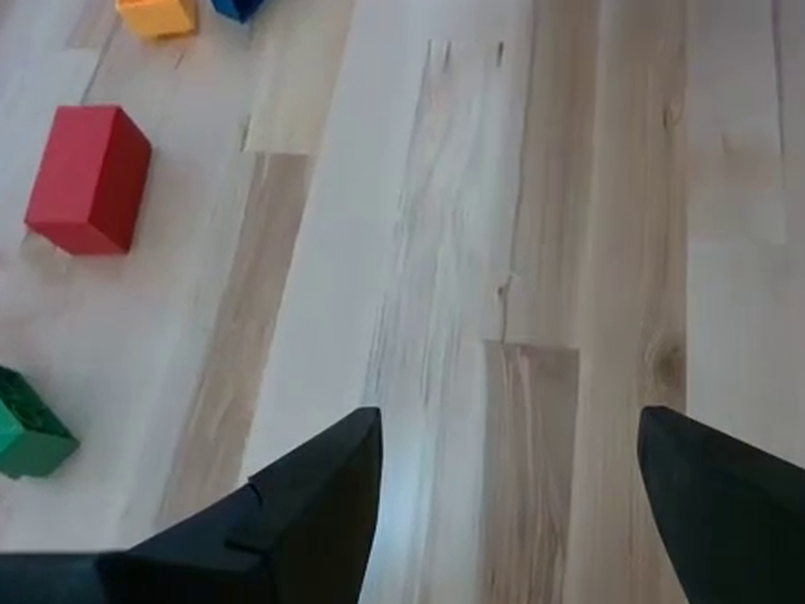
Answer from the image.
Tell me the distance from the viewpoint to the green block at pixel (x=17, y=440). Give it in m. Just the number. 0.215
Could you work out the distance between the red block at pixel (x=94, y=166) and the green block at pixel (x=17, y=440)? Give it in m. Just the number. 0.118
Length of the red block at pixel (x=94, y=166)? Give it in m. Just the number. 0.067
